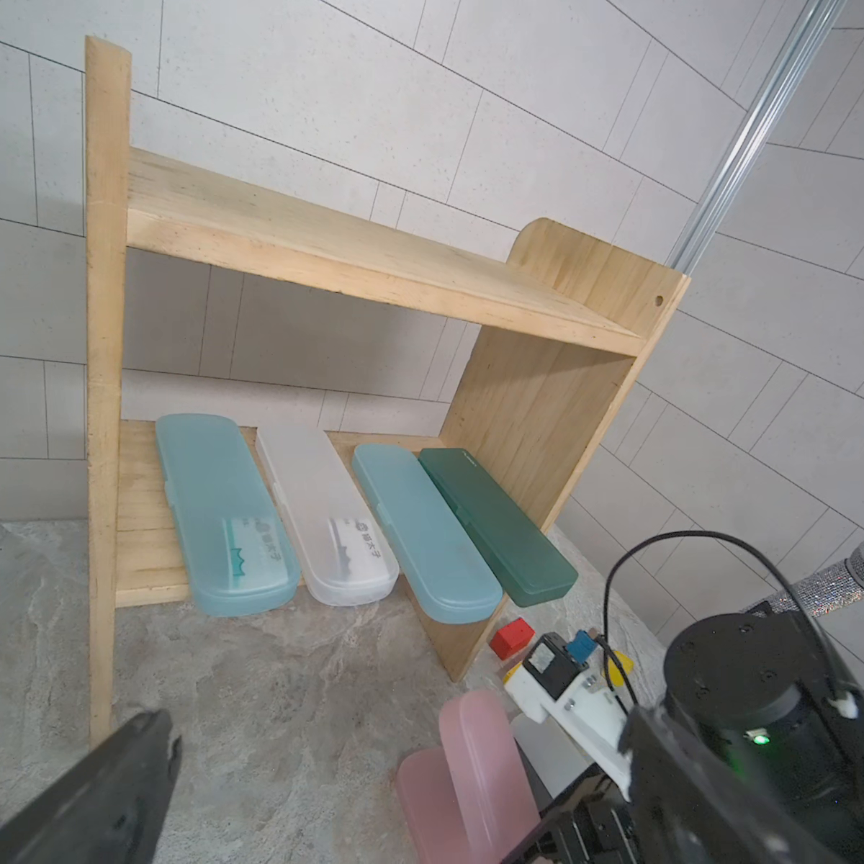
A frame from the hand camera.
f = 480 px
How much farther forward along the gripper's pointing direction is the teal case located at (236, 550) than the fingertips?
=> 21.0 centimeters
Which way is the teal case located at (236, 550) from the fingertips, left or right, and how far?
=> Left: 11.5 centimeters
